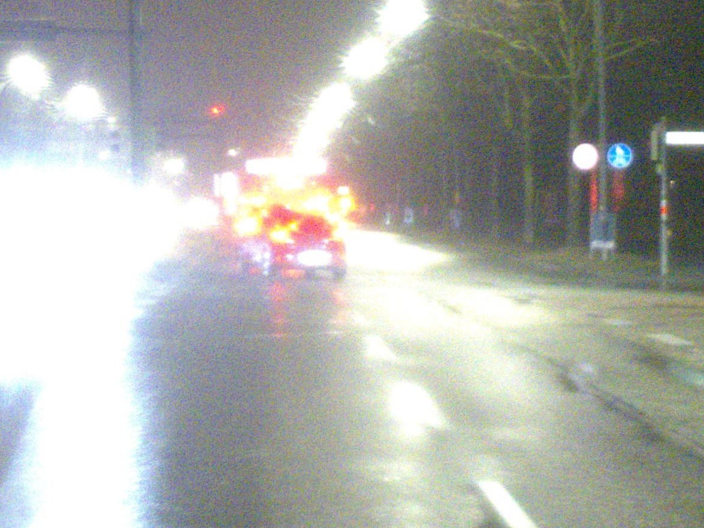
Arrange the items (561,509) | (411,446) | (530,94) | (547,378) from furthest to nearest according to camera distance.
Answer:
(530,94), (547,378), (411,446), (561,509)

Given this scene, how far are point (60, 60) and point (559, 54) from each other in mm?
16098

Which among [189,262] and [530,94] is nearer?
[189,262]

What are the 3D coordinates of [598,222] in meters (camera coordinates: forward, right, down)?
(53.02, 6.33, -1.06)

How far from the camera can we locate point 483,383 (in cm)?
1814

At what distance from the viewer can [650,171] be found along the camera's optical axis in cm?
5282

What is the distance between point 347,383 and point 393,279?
24556mm

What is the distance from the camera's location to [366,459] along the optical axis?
42.0 feet

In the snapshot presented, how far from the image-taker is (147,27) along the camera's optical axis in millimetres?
45181

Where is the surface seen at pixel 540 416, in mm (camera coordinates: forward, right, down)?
(15246, 1396, 1119)

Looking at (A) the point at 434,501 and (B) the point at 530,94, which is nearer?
(A) the point at 434,501

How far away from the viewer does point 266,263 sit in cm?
4204

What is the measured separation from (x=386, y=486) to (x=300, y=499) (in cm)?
77

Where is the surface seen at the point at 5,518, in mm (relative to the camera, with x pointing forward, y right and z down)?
(10331, -1746, 1278)

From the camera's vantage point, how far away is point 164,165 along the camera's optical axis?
4214cm

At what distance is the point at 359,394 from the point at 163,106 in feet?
84.7

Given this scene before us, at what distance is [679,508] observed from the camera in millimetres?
10799

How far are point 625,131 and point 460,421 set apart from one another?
3885 centimetres

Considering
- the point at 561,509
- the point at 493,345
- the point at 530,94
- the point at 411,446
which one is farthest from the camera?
the point at 530,94

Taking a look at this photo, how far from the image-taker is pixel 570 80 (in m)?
57.5

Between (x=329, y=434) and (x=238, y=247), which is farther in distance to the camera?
(x=238, y=247)

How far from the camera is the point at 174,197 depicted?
42.2 m

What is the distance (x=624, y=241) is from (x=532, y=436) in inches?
1553
